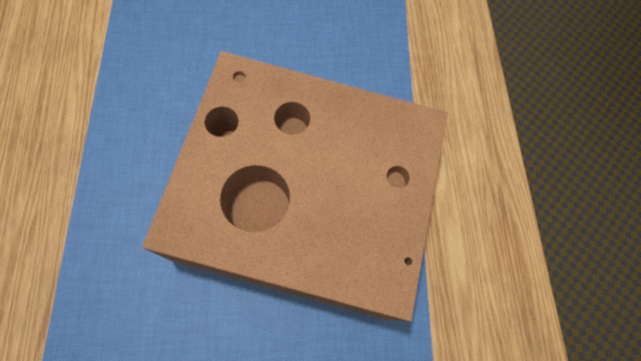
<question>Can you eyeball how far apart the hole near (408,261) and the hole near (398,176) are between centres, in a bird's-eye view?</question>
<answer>Approx. 57 millimetres</answer>
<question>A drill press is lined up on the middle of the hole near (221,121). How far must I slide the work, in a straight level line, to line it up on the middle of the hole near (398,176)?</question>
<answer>Approx. 127 millimetres</answer>
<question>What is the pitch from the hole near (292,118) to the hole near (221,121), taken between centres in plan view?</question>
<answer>Approx. 49 millimetres</answer>
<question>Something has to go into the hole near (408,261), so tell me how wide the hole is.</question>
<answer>Approx. 5 millimetres</answer>
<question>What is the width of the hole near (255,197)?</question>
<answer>Approx. 45 millimetres</answer>
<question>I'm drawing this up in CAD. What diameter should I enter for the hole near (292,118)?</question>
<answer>Approx. 25 millimetres</answer>
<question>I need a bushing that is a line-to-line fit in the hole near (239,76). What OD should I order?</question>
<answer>Approx. 9 millimetres</answer>
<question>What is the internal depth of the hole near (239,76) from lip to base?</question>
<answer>Approx. 5 millimetres</answer>
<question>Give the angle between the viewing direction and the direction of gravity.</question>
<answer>Approx. 19°</answer>
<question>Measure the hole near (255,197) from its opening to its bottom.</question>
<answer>Approx. 32 millimetres</answer>
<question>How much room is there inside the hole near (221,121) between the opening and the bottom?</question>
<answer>Approx. 40 millimetres</answer>
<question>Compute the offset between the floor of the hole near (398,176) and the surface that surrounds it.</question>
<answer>Approx. 12 millimetres</answer>
